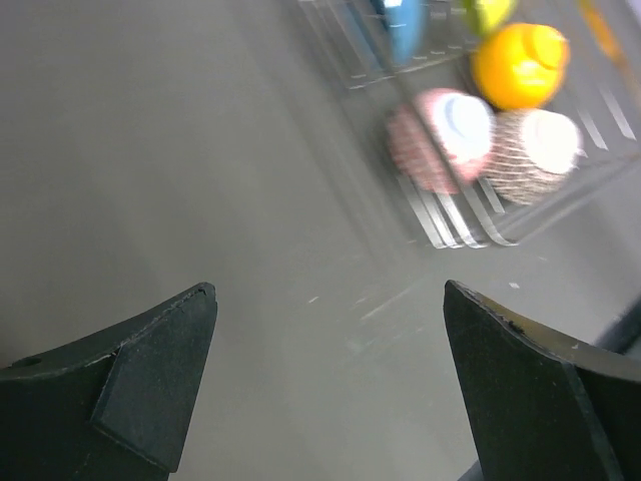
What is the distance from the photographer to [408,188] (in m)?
0.438

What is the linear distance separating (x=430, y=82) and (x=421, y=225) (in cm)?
18.7

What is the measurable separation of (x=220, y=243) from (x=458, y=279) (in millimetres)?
258

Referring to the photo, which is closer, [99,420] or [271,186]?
[99,420]

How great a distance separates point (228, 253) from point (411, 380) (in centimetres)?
21.8

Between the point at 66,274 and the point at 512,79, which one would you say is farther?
the point at 512,79

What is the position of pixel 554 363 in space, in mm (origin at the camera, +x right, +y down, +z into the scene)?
(44, 24, 75)

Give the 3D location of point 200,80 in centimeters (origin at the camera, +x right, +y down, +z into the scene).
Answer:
(-12.3, -15.8, 38.3)

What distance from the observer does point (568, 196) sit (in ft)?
1.720

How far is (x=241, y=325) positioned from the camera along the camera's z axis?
0.346 m

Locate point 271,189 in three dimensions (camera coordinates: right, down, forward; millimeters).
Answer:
(-53, -50, 383)

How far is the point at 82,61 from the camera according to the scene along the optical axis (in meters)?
0.349

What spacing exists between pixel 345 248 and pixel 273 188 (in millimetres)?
92

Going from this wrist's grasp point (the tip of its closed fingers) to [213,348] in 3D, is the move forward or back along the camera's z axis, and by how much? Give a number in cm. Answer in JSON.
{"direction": "forward", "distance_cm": 18.5}

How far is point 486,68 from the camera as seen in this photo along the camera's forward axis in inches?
18.22

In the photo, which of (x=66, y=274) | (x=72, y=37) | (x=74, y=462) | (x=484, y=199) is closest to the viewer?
(x=74, y=462)

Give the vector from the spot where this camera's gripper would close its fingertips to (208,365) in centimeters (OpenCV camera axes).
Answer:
(-10.0, 8.6, 18.1)

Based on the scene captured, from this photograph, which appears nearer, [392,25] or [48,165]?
[48,165]

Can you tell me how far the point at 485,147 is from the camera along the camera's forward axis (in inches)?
15.32

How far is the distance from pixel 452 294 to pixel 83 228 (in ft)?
1.003

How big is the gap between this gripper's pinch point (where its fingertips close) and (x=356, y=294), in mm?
245

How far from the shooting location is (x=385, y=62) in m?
0.463

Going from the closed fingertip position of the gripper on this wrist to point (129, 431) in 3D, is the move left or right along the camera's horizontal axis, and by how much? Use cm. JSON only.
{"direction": "left", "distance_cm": 4.5}

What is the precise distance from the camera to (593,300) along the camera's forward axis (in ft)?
1.640

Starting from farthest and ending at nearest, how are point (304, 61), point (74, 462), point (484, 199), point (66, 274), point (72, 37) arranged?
point (484, 199) → point (304, 61) → point (72, 37) → point (66, 274) → point (74, 462)

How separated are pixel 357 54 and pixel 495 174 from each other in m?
0.211

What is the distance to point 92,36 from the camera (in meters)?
0.357
